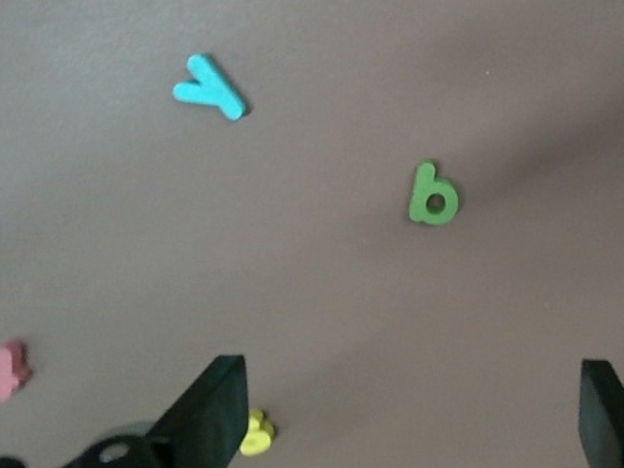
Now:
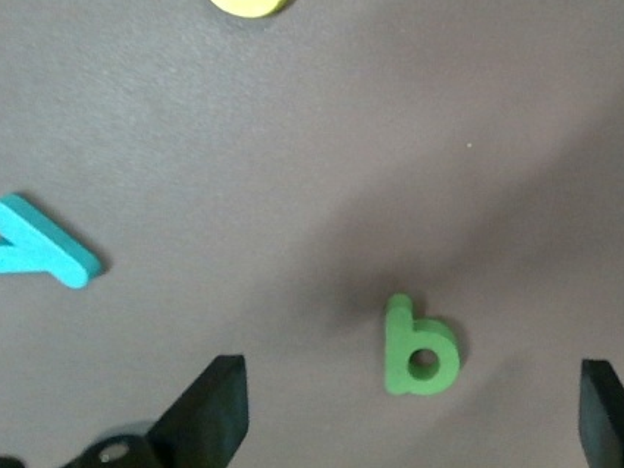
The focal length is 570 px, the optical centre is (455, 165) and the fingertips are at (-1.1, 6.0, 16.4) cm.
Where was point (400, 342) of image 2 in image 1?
[423, 187]
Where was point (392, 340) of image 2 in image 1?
[418, 185]
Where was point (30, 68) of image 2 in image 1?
out of view
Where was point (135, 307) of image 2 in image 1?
[262, 138]
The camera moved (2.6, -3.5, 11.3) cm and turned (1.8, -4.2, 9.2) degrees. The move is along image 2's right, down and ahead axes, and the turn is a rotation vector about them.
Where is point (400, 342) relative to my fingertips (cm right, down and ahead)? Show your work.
Same point in image 1: (423, 187)
Lens distortion: small
With the camera's turn undone = (423, 187) rotated by (-1.8, 4.2, -9.2) degrees = (470, 206)
Parallax in y = 206 − 342 = -136 px
Pixels from centre = 206 − 165 = 41 px
Depth = (focal length × move down − pixels from centre × move ahead) / parallax = (570 × (-3.5) − 41 × 11.3) / (-136) = (-1995 − 463.3) / (-136) = -2458.3 / (-136) = 18.1 cm
Right of the camera = (x − centre x) × depth / focal length = (400 − 455) × 18.1 / 570 = -1.7 cm
Down from the camera = (y − centre y) × depth / focal length = (342 − 165) × 18.1 / 570 = 5.6 cm
From the fingertips = (right, down, depth) − fingertips = (-1.7, 5.6, 18.1) − (-1.1, 6.0, 16.4) = (-0.6, -0.4, 1.7) cm
If I closed now, would that point be between the fingertips? no
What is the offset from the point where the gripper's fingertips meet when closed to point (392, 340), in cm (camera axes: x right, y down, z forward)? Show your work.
Same point in image 1: (418, 185)
Lens distortion: small
With the camera's turn undone = (418, 185) rotated by (-1.8, 4.2, -9.2) degrees = (465, 205)
Parallax in y = 205 − 340 = -135 px
Pixels from centre = 205 − 165 = 40 px
Depth = (focal length × move down − pixels from centre × move ahead) / parallax = (570 × (-3.5) − 40 × 11.3) / (-135) = (-1995 − 452) / (-135) = -2447 / (-135) = 18.1 cm
Right of the camera = (x − centre x) × depth / focal length = (392 − 455) × 18.1 / 570 = -2.0 cm
Down from the camera = (y − centre y) × depth / focal length = (340 − 165) × 18.1 / 570 = 5.6 cm
From the fingertips = (right, down, depth) − fingertips = (-2.0, 5.6, 18.1) − (-1.1, 6.0, 16.4) = (-0.9, -0.4, 1.7) cm
If I closed now, would that point be between the fingertips? no
